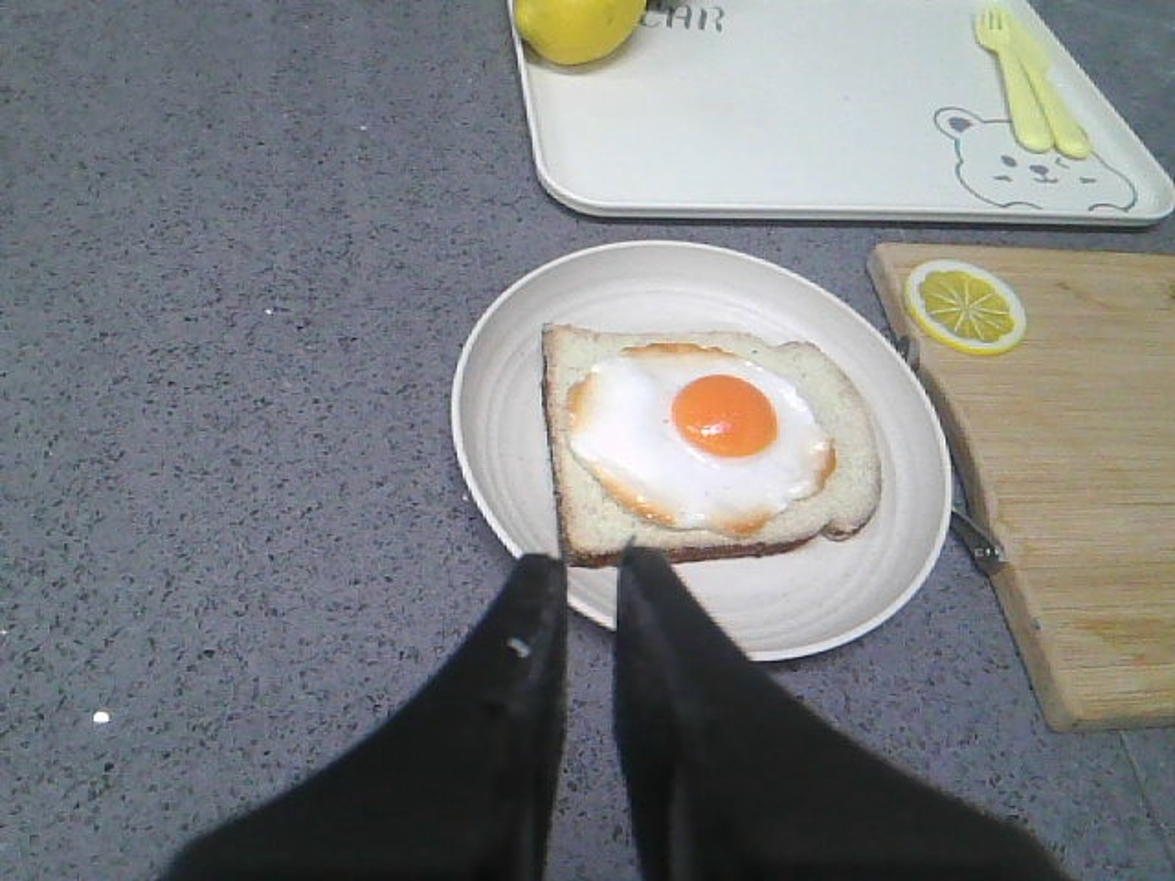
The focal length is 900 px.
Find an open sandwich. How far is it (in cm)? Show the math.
Location: (707, 441)
Endpoints: (550, 447), (873, 429)
Span in pixels = √((873 − 550)² + (447 − 429)²) = 324 px
Actual span ≈ 13.5 cm
Depth = focal length × actual span ÷ span in pixels = 900 × 13.5 ÷ 324 = 37.5 cm
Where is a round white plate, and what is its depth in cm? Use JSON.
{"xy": [505, 386], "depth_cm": 36.9}
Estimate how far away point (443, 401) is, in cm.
37.0
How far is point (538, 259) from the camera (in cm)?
42.9
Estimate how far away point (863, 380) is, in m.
0.39
